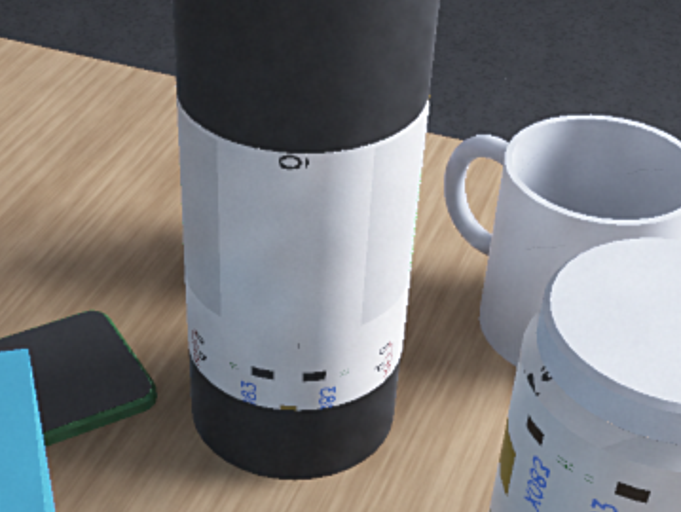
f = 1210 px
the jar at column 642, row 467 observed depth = 33.4 cm
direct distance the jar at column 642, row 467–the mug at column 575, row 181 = 25.9 cm
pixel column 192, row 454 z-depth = 49.7 cm
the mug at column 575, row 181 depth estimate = 57.5 cm
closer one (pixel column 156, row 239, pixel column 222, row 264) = pixel column 222, row 264
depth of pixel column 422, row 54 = 40.0 cm
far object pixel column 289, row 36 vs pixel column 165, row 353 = pixel column 165, row 353
